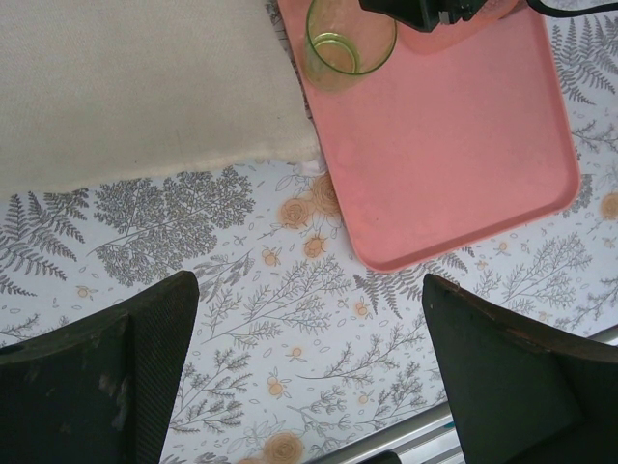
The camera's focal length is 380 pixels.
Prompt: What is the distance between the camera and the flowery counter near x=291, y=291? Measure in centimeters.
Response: 37.8 centimetres

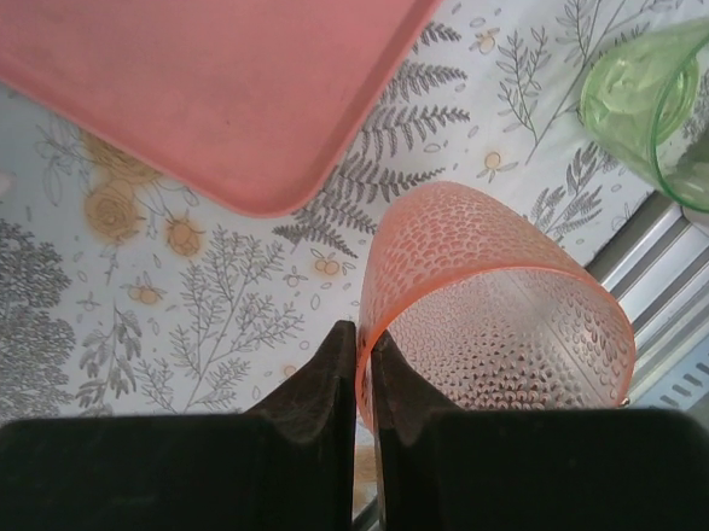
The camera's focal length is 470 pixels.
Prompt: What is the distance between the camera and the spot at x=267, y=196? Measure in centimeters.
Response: 25.1 centimetres

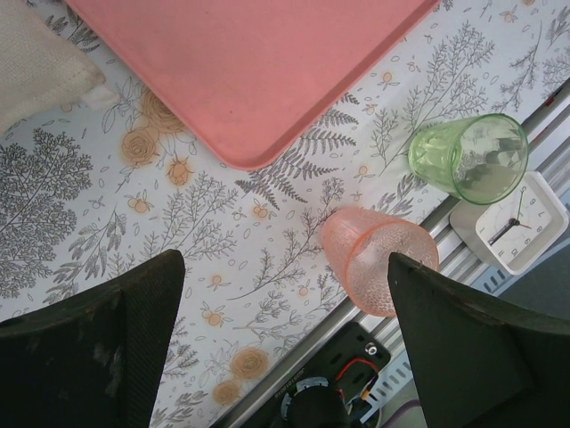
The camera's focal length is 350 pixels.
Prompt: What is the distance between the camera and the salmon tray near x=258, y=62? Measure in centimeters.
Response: 29.6 centimetres

